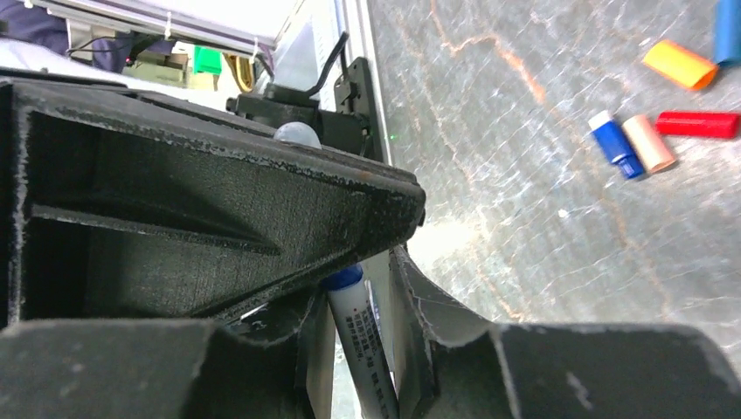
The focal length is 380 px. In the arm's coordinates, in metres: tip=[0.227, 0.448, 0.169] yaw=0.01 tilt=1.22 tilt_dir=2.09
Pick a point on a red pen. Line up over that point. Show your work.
Red pen: pixel (677, 122)
Where the gripper would land: (562, 248)
Error right in the image: about 0.067 m
Error up in the image: about 0.065 m
Image right, in the arm's axes = (cos(yaw), sin(yaw)) = (cos(0.01), sin(0.01)) = (1.000, 0.010)
Image up, in the arm's axes = (-sin(yaw), cos(yaw)) = (-0.010, 1.000)
Move = error right * image right + error up * image up = 0.067 * (1.000, 0.010) + 0.065 * (-0.010, 1.000) = (0.066, 0.066) m
Target = tip + move = (0.227, 0.448) + (0.066, 0.066) = (0.293, 0.514) m
Length of the move = sqrt(0.066^2 + 0.066^2) = 0.093 m
Lined up to begin with (within 0.02 m)? 0.093 >= 0.02, so no
